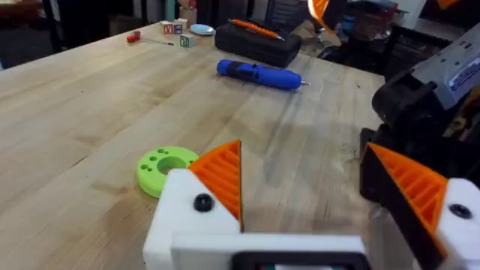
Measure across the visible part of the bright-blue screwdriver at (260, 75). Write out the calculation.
True span ~ 4.7 cm
Edge pixels: (259, 84), (263, 65)
Span in pixels = sqrt((263 - 259)**2 + (84 - 65)**2) = 19 px
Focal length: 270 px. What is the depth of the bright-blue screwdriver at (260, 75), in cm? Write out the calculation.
Distance from the camera = focal length * true span / span in pixels = 270 * 4.7 / 19 = 66.8 cm
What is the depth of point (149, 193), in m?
0.346
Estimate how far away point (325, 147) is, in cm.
50.1
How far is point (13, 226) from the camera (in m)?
0.290
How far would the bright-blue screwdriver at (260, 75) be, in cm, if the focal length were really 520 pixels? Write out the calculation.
Distance from the camera = focal length * true span / span in pixels = 520 * 4.7 / 19 = 128.6 cm
